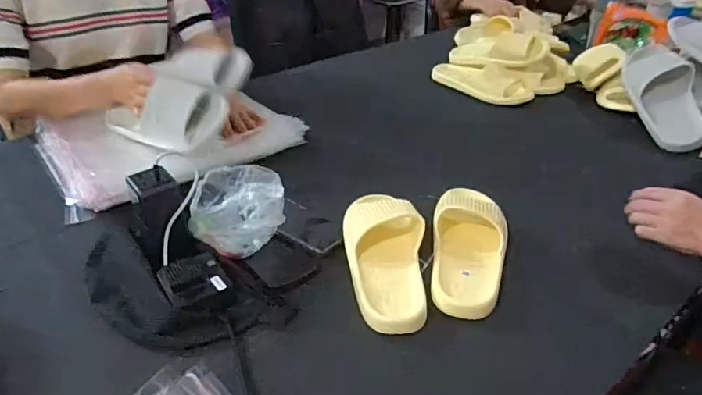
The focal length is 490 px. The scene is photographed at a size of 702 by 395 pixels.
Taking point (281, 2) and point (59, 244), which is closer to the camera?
point (59, 244)

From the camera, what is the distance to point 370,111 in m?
1.187

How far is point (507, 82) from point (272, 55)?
85.8cm

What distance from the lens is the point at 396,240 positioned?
2.215 feet

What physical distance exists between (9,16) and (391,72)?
87.0cm

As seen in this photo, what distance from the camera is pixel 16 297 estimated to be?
2.102 feet

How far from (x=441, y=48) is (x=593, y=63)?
1.421ft

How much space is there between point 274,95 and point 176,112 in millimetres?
337

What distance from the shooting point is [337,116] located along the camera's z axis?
1.156m

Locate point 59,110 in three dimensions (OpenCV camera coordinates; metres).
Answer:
(-0.638, -0.191, 1.070)

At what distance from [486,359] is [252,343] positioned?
0.895 feet

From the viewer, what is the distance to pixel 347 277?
0.650 m

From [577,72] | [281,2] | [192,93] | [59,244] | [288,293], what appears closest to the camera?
[288,293]

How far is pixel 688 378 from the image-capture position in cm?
97.5

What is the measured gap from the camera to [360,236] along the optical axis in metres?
0.679

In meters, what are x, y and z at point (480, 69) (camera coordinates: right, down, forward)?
(0.319, -0.315, 1.203)

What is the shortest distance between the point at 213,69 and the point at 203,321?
1.691 ft

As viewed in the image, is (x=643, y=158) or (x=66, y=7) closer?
(x=643, y=158)

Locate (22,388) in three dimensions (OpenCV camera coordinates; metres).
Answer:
(-0.341, 0.199, 0.507)

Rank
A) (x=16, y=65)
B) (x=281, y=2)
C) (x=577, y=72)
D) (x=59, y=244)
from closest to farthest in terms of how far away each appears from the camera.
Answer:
(x=59, y=244)
(x=16, y=65)
(x=577, y=72)
(x=281, y=2)

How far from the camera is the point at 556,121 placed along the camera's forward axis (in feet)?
3.572

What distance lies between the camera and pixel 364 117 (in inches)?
45.95
